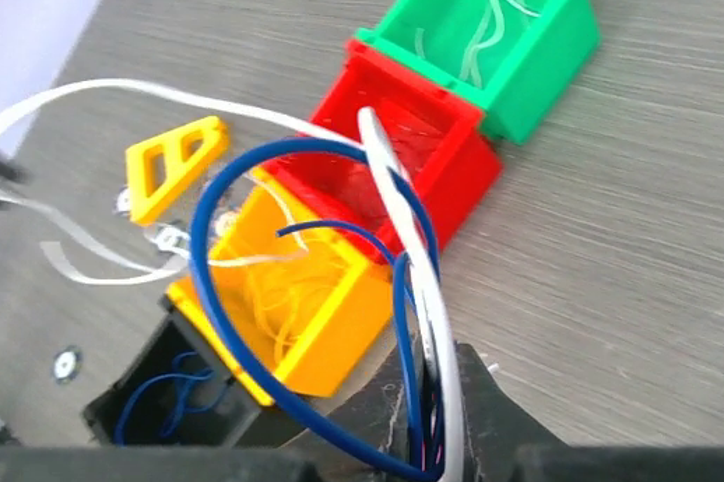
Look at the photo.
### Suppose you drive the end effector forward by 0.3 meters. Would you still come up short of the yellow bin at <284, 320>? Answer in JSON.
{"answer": false}

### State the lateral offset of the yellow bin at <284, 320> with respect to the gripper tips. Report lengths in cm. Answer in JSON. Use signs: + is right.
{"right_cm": -13.4}

